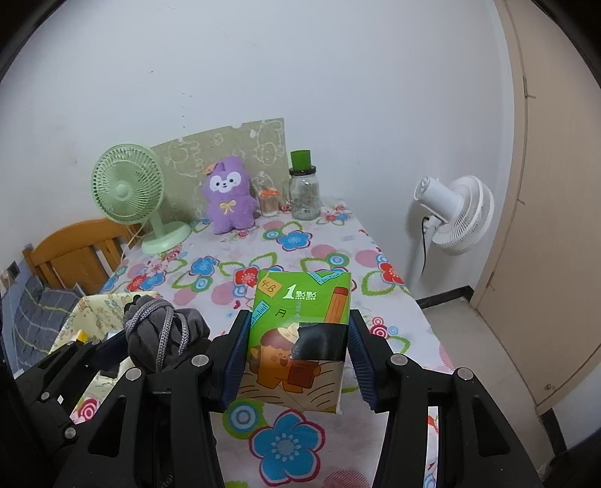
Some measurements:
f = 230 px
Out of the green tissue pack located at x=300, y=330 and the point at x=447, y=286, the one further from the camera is the point at x=447, y=286.
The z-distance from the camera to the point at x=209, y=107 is 0.545 m.
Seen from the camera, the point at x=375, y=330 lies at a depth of 0.315 m.
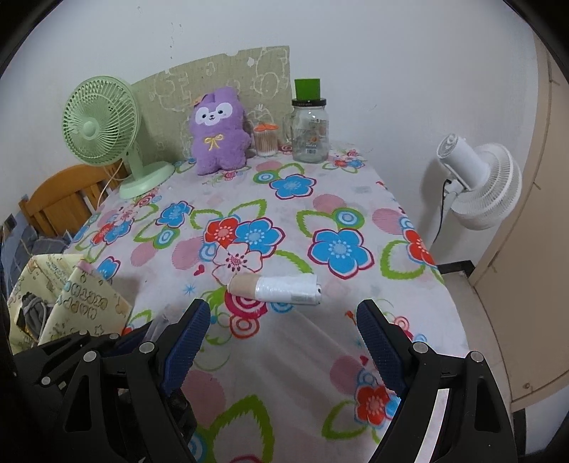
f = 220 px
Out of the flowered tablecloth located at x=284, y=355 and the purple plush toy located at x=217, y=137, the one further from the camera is the purple plush toy.
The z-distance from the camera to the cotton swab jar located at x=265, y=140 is 0.477 m.
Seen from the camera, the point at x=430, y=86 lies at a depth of 0.401 m.
